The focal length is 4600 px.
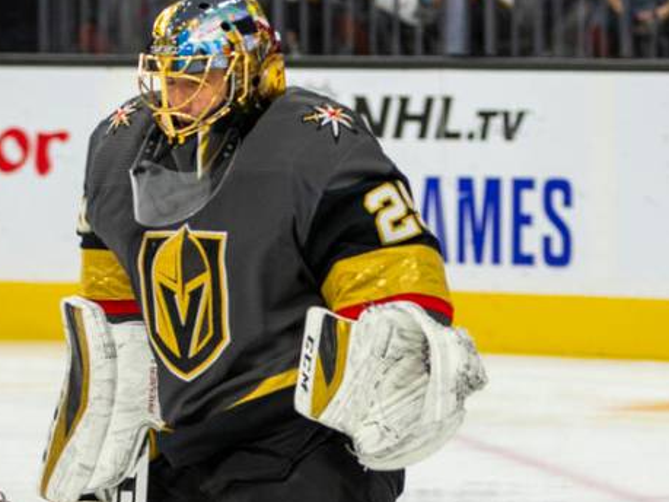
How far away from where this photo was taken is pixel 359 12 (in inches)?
600

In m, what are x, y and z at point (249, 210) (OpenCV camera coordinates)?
(-0.12, -0.06, 6.39)

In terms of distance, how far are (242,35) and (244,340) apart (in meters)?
0.43

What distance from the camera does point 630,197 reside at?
14.3 m

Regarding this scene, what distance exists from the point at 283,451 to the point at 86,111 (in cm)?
865

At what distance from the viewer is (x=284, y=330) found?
6.45m

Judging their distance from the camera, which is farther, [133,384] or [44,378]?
[44,378]

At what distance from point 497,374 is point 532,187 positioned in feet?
2.93

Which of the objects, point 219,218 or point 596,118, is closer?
point 219,218

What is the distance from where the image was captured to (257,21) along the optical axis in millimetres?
6516

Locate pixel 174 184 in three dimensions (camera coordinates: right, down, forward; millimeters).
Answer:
(-227, -94, 6547)

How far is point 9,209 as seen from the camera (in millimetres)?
15144

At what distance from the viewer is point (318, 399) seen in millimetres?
6153

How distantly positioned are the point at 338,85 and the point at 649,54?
39.4 inches

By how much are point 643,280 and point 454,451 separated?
130 inches

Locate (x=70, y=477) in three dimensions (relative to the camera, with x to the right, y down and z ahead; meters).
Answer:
(-0.38, 0.32, 6.60)

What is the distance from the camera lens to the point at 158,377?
6618 mm

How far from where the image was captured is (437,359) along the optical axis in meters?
6.13

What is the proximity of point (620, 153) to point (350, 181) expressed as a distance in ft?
26.1

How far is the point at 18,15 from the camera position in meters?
15.8
